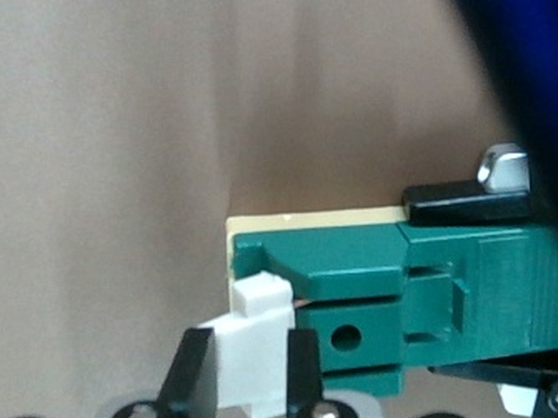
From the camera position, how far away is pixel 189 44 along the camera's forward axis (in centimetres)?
19.5

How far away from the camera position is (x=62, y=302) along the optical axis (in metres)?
0.217

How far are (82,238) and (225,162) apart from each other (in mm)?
52

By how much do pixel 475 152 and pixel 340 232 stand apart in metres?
0.057

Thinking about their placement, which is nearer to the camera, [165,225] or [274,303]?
[274,303]

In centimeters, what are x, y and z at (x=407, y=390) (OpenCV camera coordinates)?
(4.6, 6.5, 24.0)

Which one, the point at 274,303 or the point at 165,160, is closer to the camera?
the point at 274,303

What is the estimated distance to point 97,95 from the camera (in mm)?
197

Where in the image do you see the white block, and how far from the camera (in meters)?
[249,360], 0.168 meters

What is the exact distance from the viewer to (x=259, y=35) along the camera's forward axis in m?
0.197

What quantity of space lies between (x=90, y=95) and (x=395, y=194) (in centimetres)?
10.4

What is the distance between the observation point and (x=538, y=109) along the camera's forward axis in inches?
7.86

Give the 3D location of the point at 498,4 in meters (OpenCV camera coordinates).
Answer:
(0.067, -0.063, 0.190)

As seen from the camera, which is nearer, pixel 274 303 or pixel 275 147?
pixel 274 303

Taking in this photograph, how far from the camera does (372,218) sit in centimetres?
20.9

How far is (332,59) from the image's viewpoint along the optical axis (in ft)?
0.660

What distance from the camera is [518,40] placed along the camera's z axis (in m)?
0.191

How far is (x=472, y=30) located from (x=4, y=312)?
178mm
